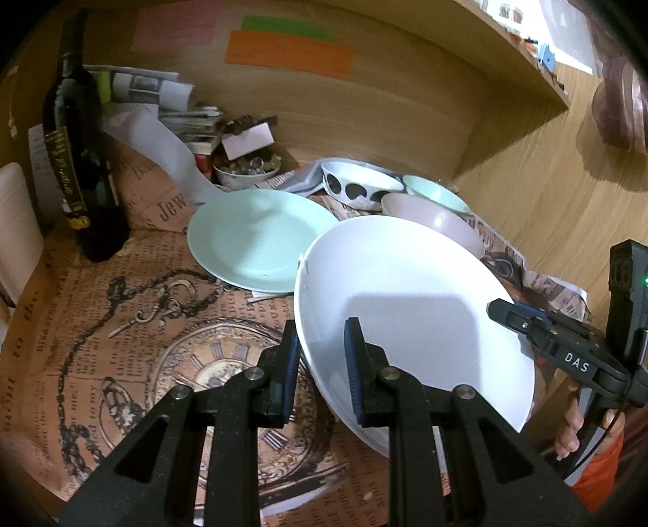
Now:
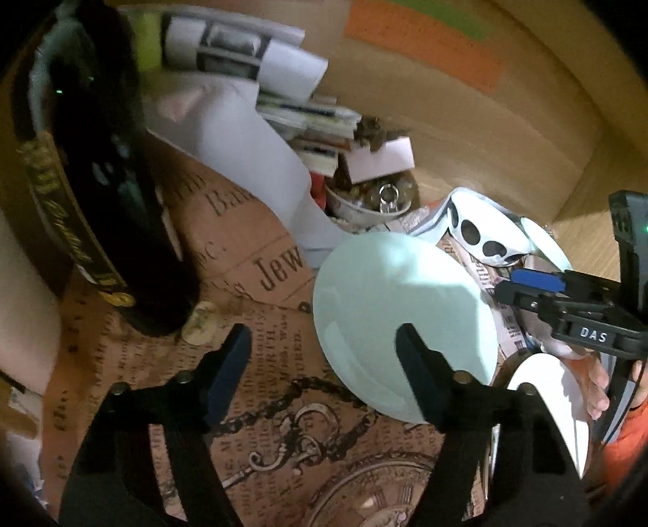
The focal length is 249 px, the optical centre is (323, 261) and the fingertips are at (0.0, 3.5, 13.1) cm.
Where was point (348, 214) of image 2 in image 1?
[228, 181]
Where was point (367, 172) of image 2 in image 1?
[239, 151]
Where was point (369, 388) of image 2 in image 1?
[222, 272]
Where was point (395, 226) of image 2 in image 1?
[264, 185]
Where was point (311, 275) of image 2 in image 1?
[192, 211]
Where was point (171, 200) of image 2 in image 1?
[115, 173]
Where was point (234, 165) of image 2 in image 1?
[147, 150]
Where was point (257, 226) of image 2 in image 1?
[159, 183]
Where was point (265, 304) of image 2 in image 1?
[163, 230]
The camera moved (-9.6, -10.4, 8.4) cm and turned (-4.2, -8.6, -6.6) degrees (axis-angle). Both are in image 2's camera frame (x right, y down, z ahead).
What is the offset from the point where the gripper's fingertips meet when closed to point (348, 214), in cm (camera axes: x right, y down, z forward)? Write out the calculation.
Match in image 1: (228, 181)
Lens distortion: too large to triangulate
Estimated depth ~ 24.7 cm
Right of the camera = (x - centre x) * depth / focal length = (348 - 323) * 24.7 / 249 = 2.5 cm
Down from the camera = (y - centre y) * depth / focal length = (214 - 261) * 24.7 / 249 = -4.7 cm
Offset = (right, down, depth) - fingertips = (2.5, -4.7, 24.7) - (0.0, 3.5, 13.1) = (2.5, -8.2, 11.6) cm
Between the fingers? no
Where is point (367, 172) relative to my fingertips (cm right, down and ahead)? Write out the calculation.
Match in image 1: (239, 151)
Lens distortion: too large to triangulate
Estimated depth ~ 23.6 cm
Right of the camera ~ 4.4 cm
Down from the camera ~ -8.9 cm
Offset = (right, down, depth) - fingertips = (4.4, -8.9, 23.6) - (0.0, 3.5, 13.1) = (4.4, -12.4, 10.5) cm
Between the fingers? no
